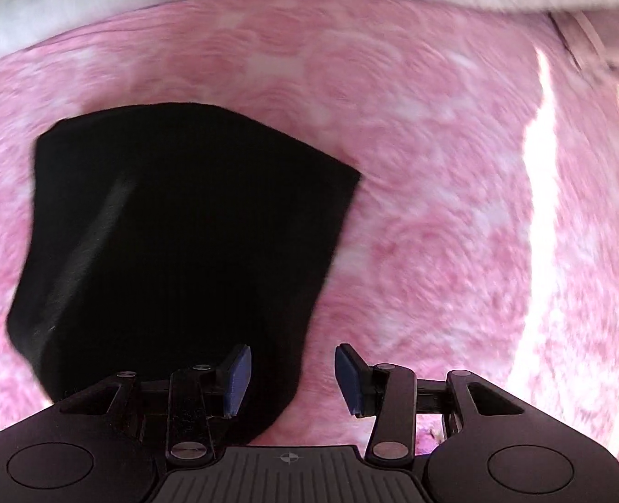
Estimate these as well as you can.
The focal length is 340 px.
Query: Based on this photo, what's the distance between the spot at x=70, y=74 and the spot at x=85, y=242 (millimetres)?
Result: 332 millimetres
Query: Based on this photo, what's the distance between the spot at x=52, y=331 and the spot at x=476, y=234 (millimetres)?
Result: 473 millimetres
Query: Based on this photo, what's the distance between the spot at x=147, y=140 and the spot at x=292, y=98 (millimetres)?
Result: 181 millimetres
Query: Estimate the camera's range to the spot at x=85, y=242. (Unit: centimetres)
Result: 32.1 centimetres
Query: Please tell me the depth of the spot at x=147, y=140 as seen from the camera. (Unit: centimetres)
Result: 35.6 centimetres
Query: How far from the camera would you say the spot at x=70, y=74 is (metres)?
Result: 0.406 metres
